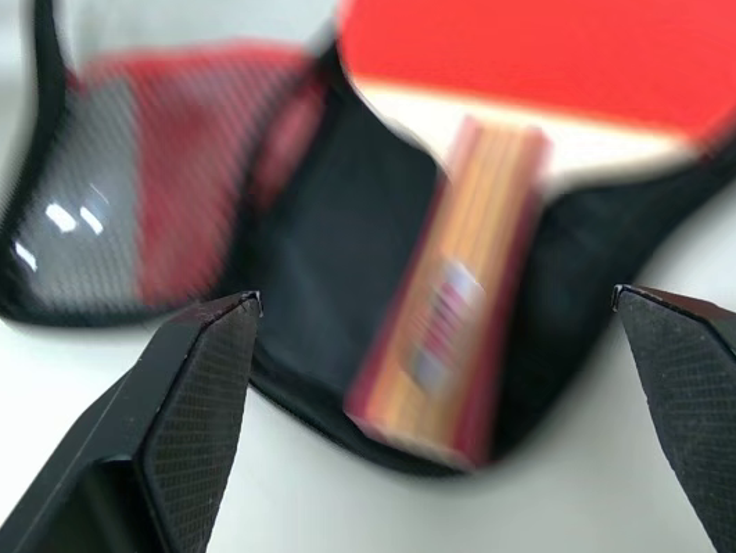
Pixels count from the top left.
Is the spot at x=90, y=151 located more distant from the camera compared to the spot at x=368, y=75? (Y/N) Y
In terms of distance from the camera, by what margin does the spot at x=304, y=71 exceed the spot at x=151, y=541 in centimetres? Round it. 13cm
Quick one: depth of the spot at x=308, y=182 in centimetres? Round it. 18cm
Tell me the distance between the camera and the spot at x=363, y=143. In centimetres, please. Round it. 18cm
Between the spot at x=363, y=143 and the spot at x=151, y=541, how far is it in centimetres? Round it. 14cm
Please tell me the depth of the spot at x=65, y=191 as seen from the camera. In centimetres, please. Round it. 21cm
